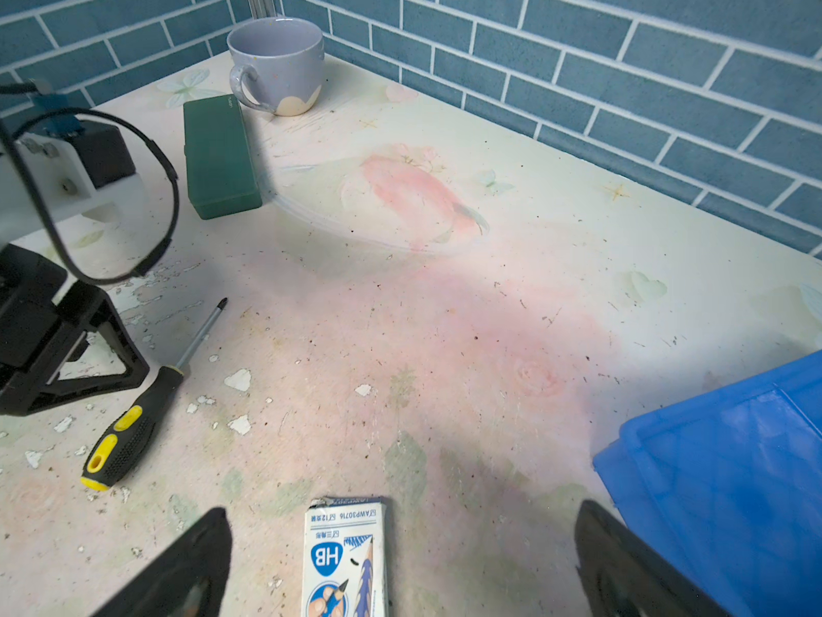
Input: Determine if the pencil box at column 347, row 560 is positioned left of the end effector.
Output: yep
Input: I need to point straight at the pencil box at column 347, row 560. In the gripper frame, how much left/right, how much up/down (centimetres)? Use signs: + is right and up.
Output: [-2.7, -12.4]
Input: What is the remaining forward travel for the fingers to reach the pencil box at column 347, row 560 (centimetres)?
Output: 6.1
